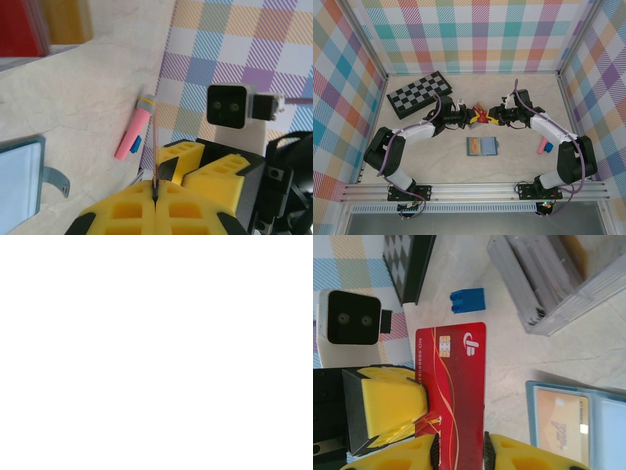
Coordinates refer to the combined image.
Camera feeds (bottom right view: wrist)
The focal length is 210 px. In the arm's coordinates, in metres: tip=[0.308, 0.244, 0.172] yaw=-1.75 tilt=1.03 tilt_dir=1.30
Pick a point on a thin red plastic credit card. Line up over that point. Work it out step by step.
Thin red plastic credit card: pixel (452, 375)
Where the gripper would land: (472, 439)
Error right in the image ≈ -0.022 m
Error up in the image ≈ 0.024 m
Image right, in the arm's axes = (cos(yaw), sin(yaw)) = (cos(-1.75), sin(-1.75)) = (-0.178, -0.984)
Image up, in the arm's axes = (-sin(yaw), cos(yaw)) = (0.984, -0.178)
Move = error right × image right + error up × image up = -0.022 × (-0.178, -0.984) + 0.024 × (0.984, -0.178) = (0.028, 0.017) m
Target = tip + move = (0.308, 0.244) + (0.028, 0.017) = (0.336, 0.261) m
Length of the move = √(0.028² + 0.017²) = 0.033 m
Lined up before moving (within 0.02 m)? 0.033 ≥ 0.02, so no
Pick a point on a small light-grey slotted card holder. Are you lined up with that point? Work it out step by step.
Small light-grey slotted card holder: pixel (541, 294)
Where the gripper would land: (472, 439)
Error right in the image ≈ -0.054 m, after correcting for the viewing angle (in raw pixels, the point is right of the landing spot)
Error up in the image ≈ 0.056 m
Image right, in the arm's axes = (cos(yaw), sin(yaw)) = (cos(-1.75), sin(-1.75)) = (-0.178, -0.984)
Image up, in the arm's axes = (-sin(yaw), cos(yaw)) = (0.984, -0.178)
Move = error right × image right + error up × image up = -0.054 × (-0.178, -0.984) + 0.056 × (0.984, -0.178) = (0.065, 0.043) m
Target = tip + move = (0.308, 0.244) + (0.065, 0.043) = (0.373, 0.287) m
Length of the move = √(0.065² + 0.043²) = 0.078 m
Lined up (within 0.02 m)? 0.078 ≥ 0.02, so no
